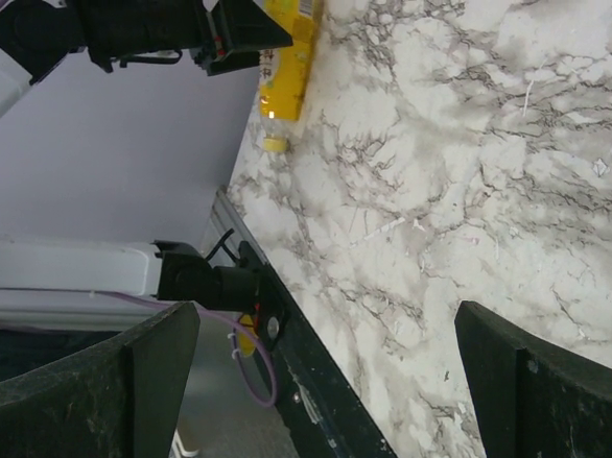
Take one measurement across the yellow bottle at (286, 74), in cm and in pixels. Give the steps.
Physical size ≈ 6.1 cm
Edges: (260, 72), (307, 77)
Size in pixels = sqrt((307 - 260)^2 + (77 - 72)^2) = 47 px
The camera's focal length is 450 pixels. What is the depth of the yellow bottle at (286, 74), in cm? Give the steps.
Distance from the camera = focal length * physical size / size in pixels = 450 * 6.1 / 47 = 58.4 cm
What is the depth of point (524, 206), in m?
0.31
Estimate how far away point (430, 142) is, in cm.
39.6
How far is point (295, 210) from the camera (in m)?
0.59
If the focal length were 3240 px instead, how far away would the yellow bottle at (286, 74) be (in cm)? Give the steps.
Distance from the camera = focal length * physical size / size in pixels = 3240 * 6.1 / 47 = 420.5 cm
